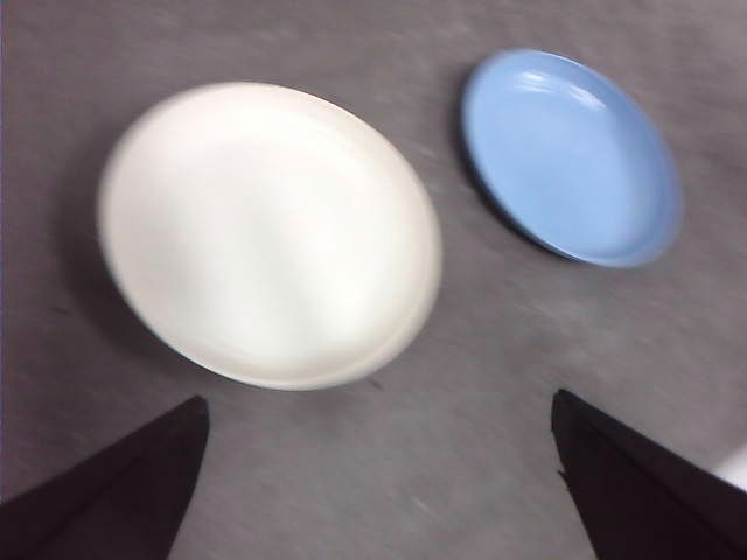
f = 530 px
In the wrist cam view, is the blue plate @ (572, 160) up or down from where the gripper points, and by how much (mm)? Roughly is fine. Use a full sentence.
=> Aligning the fingers with the blue plate @ (572, 160), as seen in the wrist camera, takes a vertical move of 7 millimetres up.
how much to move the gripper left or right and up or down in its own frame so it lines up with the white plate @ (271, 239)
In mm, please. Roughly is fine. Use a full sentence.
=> To center the white plate @ (271, 239) on the tool axis, the gripper moves 74 millimetres to the left and 25 millimetres down.
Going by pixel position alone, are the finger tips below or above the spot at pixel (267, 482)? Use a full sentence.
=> The finger tips appear above the spot at pixel (267, 482) in the frame.
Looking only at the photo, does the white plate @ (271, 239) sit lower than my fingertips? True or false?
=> False.
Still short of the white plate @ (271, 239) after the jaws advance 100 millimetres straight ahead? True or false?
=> true
